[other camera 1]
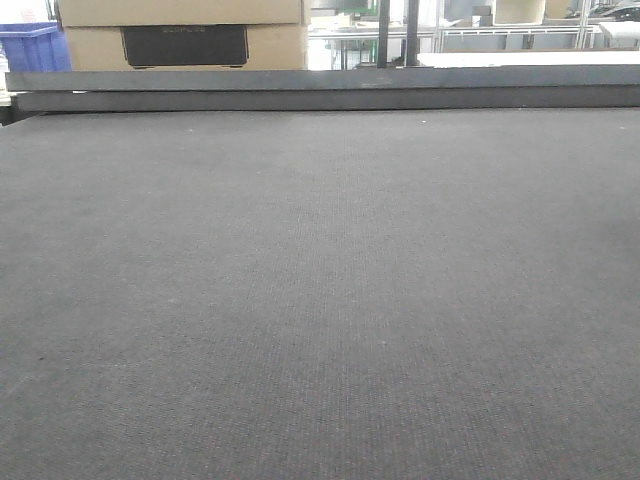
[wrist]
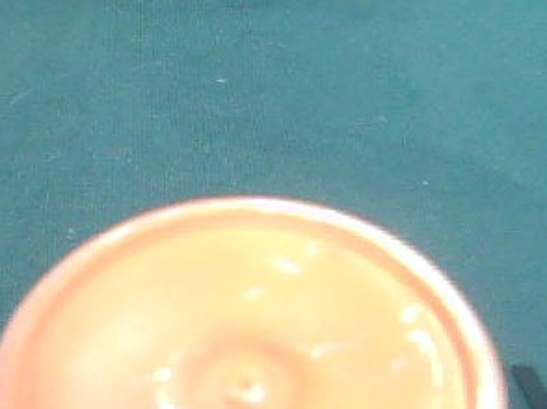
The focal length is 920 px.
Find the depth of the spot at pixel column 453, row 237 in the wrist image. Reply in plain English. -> About 23.3 inches from the camera.
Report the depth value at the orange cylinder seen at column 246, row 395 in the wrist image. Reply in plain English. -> Its depth is about 3.5 inches.
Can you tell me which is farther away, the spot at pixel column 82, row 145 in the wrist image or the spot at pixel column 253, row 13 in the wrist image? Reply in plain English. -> The spot at pixel column 253, row 13 in the wrist image is deeper.
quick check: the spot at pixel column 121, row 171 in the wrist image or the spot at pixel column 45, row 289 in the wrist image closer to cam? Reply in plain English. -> It looks like the spot at pixel column 45, row 289 in the wrist image is nearer.
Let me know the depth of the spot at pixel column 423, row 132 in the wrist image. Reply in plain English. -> It's about 26.0 inches away.
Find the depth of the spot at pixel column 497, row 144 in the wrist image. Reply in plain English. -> It's 25.9 inches away.
